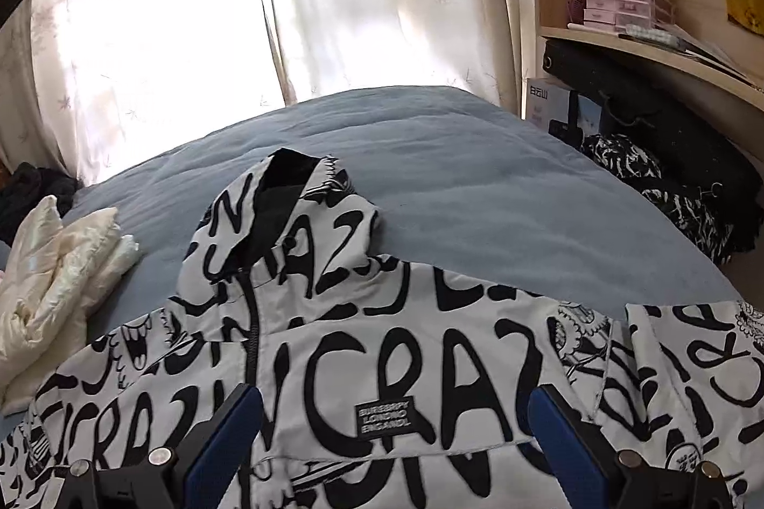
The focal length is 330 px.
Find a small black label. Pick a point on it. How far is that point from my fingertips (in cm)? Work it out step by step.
Where the fingertips would meet: pixel (391, 382), depth ≈ 13.1 cm
Small black label: pixel (386, 417), depth ≈ 22.9 cm
Forward = object depth − fingertip depth = 22.9 − 13.1 = 9.8 cm
Right of the fingertips ≈ -0.4 cm
Down from the fingertips ≈ 5.3 cm
Total distance = √(forward² + right² + down²) = √(9.8² + (-0.4)² + 5.3²) = 11.1 cm
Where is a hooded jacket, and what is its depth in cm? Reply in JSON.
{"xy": [394, 482], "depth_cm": 19.2}
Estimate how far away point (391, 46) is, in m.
0.873
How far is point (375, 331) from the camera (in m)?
0.285
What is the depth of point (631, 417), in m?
0.193
